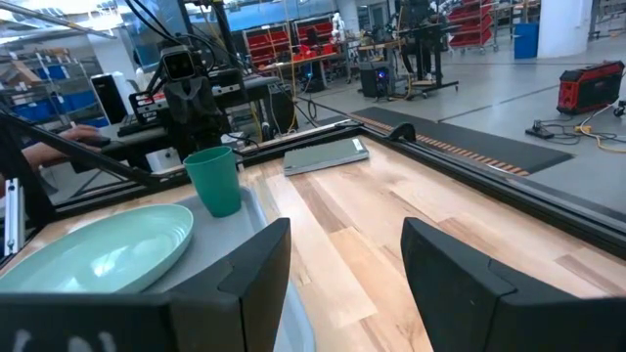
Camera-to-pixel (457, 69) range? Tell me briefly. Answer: In camera coordinates, pixel (457, 69) has a depth of 511cm.
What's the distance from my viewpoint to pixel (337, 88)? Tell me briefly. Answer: Along the camera's viewing axis, pixel (337, 88) is 540cm out.
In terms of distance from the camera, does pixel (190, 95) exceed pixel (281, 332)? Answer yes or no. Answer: Yes.
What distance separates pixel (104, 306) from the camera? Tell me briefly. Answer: Looking through the camera, pixel (104, 306) is about 3cm away.
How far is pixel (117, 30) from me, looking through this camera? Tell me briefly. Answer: The depth of pixel (117, 30) is 361cm.
